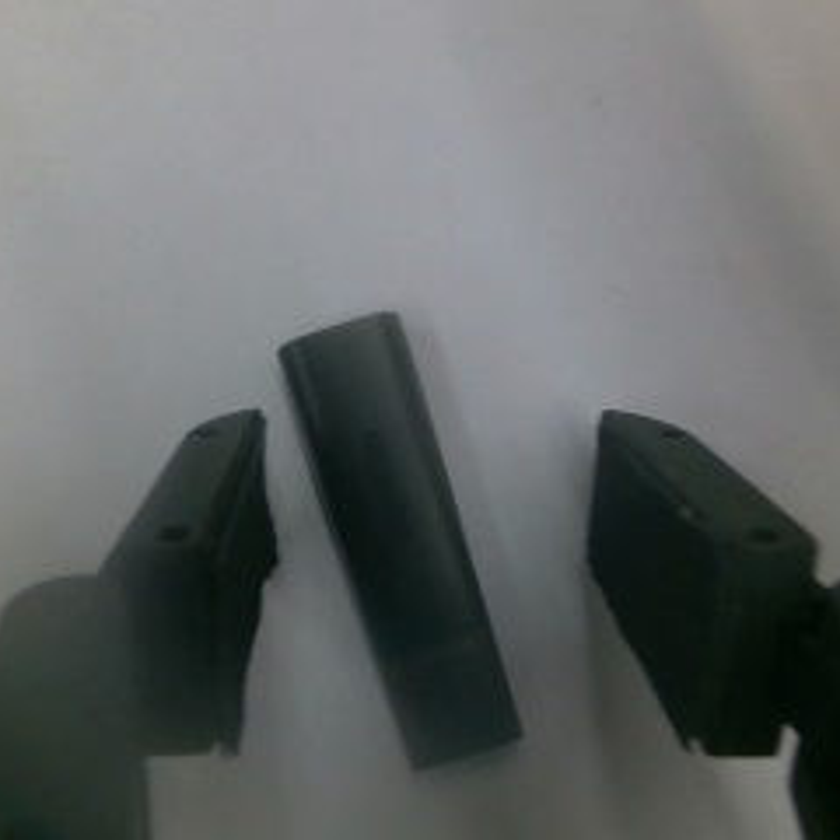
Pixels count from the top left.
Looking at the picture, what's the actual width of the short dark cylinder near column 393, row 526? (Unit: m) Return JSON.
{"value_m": 0.018}
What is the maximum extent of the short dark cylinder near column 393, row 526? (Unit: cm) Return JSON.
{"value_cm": 6.2}
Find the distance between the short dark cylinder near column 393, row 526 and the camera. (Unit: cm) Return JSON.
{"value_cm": 10.4}
